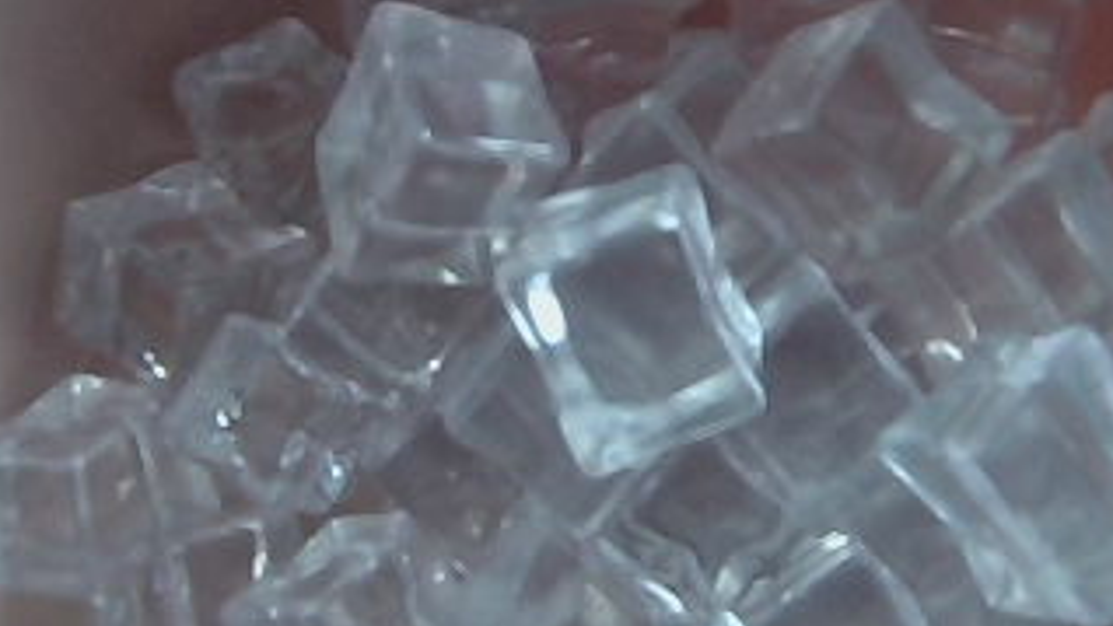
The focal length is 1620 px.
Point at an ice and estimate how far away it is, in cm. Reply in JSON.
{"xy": [642, 330], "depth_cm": 17.2}
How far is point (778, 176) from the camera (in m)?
0.186
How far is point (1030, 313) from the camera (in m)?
0.185
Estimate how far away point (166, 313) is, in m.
0.204
